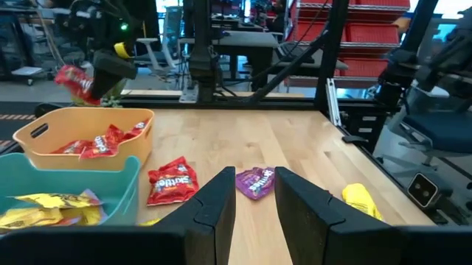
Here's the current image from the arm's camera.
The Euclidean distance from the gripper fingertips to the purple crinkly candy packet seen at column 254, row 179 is 319 mm.
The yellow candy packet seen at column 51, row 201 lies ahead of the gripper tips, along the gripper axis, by 145 mm.
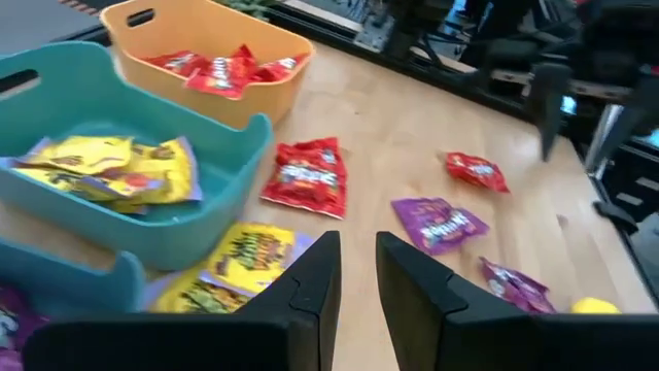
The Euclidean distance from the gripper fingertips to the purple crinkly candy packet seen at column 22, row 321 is 210 mm.
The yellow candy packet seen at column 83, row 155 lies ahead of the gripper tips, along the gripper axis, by 146 mm.
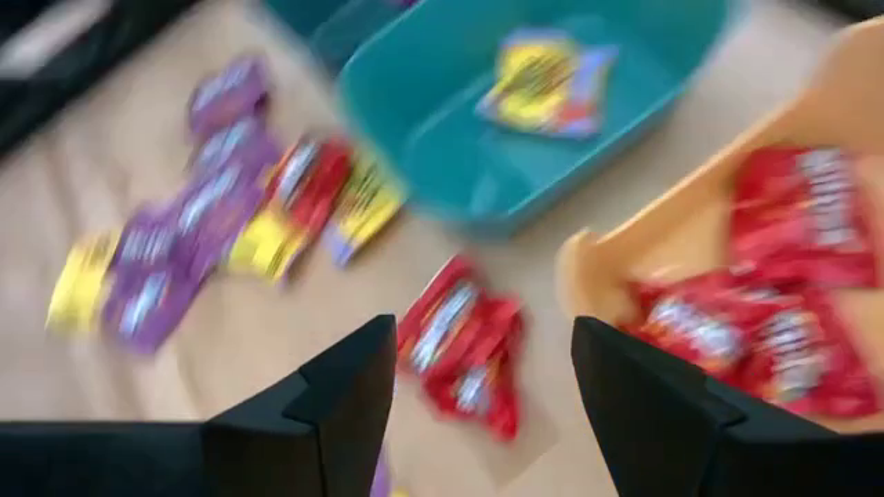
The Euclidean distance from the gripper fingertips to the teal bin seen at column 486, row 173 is 217 mm.
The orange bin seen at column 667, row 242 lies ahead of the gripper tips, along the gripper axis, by 151 mm.
